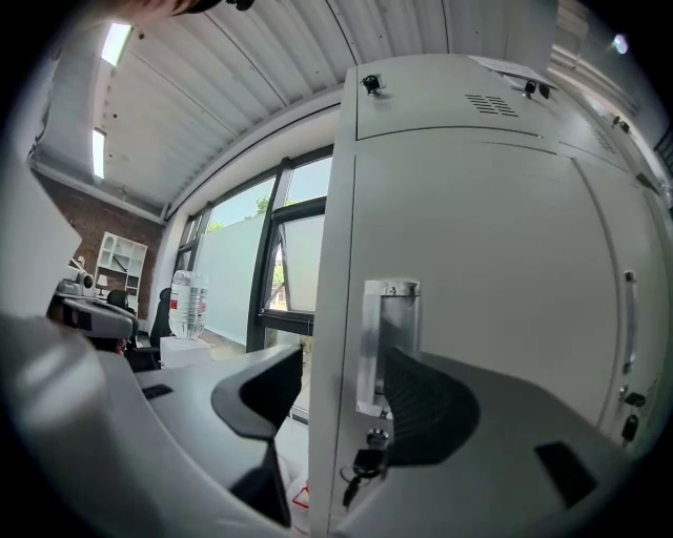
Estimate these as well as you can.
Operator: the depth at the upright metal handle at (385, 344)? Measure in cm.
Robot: 10.9 cm
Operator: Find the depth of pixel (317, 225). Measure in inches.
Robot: 47.1 in
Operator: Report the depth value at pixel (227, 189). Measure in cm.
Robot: 180.1 cm
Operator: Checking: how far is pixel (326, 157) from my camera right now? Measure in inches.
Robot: 51.2 in
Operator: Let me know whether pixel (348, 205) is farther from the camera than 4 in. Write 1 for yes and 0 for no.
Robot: 1
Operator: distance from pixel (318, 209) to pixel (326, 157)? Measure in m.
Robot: 0.644 m
